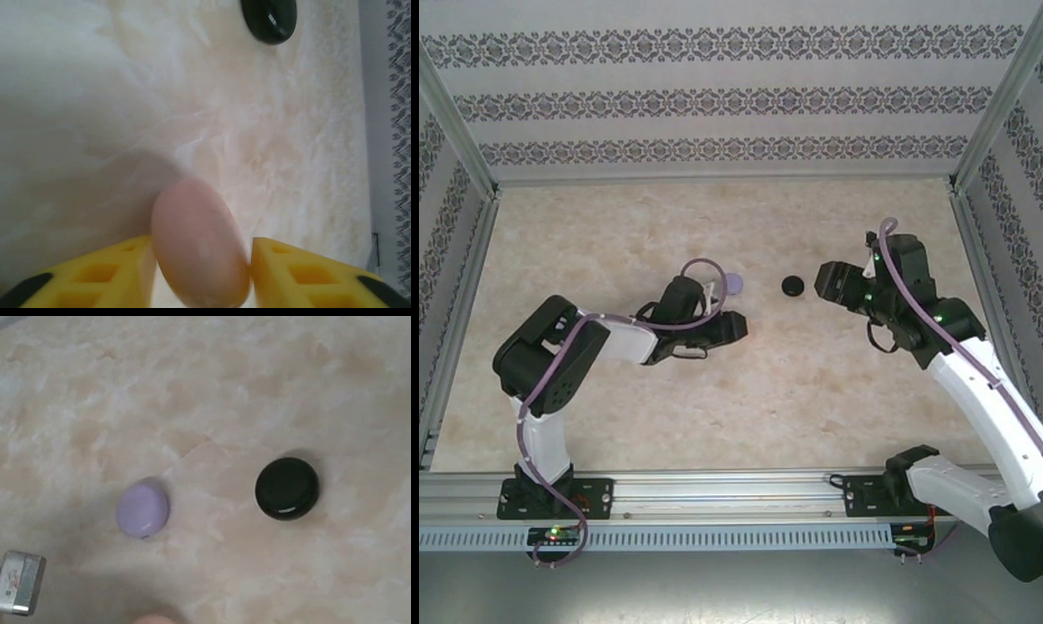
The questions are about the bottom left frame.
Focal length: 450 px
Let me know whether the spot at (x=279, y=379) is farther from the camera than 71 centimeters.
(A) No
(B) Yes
A

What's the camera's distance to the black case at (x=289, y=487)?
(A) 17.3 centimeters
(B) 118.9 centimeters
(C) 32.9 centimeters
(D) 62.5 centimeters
C

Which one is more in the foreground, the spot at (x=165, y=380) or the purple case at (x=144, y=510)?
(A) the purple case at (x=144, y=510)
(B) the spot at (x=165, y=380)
A

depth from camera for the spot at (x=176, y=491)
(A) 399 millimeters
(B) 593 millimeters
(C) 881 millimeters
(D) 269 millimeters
A

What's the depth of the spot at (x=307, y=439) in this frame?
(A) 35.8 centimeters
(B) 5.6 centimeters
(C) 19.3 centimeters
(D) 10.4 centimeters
A

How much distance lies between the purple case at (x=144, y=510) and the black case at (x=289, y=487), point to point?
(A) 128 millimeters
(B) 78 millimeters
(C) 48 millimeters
A

